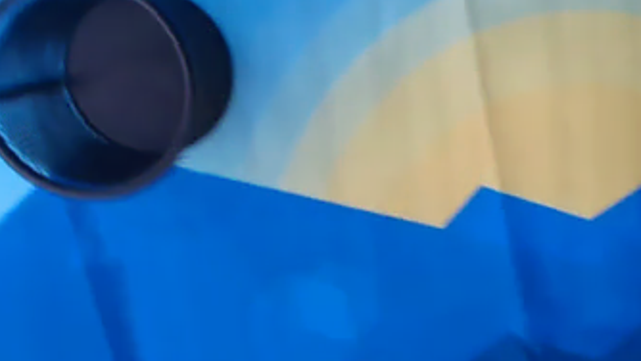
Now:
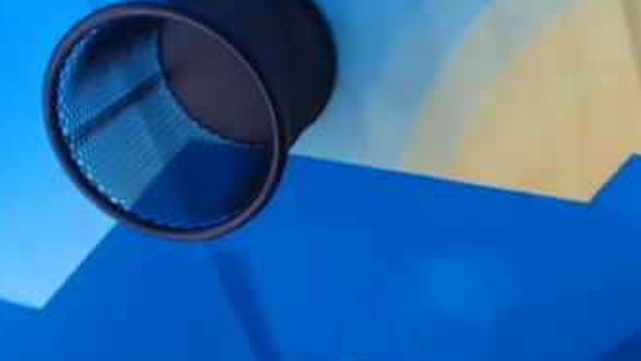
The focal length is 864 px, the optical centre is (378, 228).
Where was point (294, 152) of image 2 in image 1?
[183, 164]
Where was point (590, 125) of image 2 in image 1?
[446, 158]
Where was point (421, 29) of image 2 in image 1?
[310, 62]
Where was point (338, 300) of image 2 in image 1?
[207, 316]
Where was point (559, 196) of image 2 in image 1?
[418, 221]
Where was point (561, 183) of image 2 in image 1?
[419, 209]
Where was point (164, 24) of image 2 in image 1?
[77, 34]
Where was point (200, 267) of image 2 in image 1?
[73, 277]
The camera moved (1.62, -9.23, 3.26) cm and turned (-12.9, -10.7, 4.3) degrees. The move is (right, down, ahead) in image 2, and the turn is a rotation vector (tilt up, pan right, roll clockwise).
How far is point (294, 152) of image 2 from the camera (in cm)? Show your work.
Match in image 1: (183, 164)
Lens distortion: small
Without the rotation = (183, 164) rotated by (12.9, 10.7, -4.3) degrees = (332, -25)
Shift in y = -25 - 152 = -177 px
Pixels from centre = -25 - 228 = -253 px
Depth = (focal length * move down - pixels from centre * move ahead) / shift = (864 * (-9.23) - (-253) * 3.26) / (-177) = (-7974.72 - (-824.78)) / (-177) = -7149.94 / (-177) = 40.4 cm
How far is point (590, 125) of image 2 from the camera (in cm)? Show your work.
Match in image 1: (446, 158)
Lens distortion: small
Without the rotation = (446, 158) rotated by (12.9, 10.7, -4.3) degrees = (607, -63)
Shift in y = -63 - 125 = -188 px
Pixels from centre = -63 - 228 = -291 px
Depth = (focal length * move down - pixels from centre * move ahead) / shift = (864 * (-9.23) - (-291) * 3.26) / (-188) = (-7974.72 - (-948.66)) / (-188) = -7026.06 / (-188) = 37.4 cm
